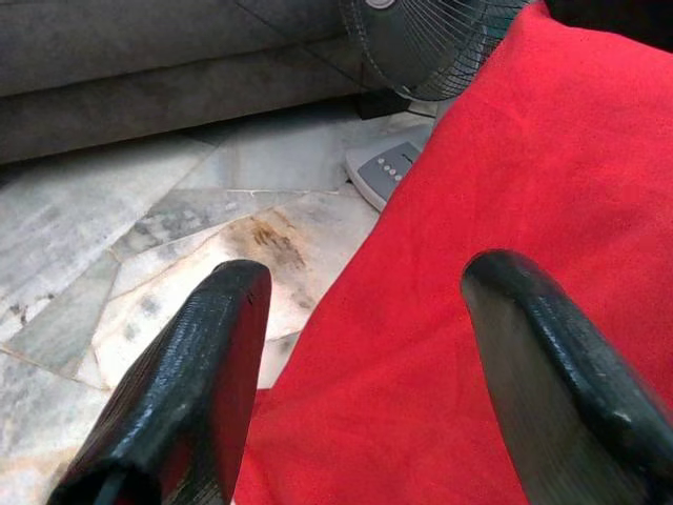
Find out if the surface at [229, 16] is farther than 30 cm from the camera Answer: Yes.
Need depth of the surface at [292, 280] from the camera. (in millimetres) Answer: 682 mm.
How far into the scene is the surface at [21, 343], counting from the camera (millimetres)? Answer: 601 mm.
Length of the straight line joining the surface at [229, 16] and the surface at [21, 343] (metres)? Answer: 0.568 m.
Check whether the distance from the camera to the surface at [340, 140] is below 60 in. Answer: Yes.
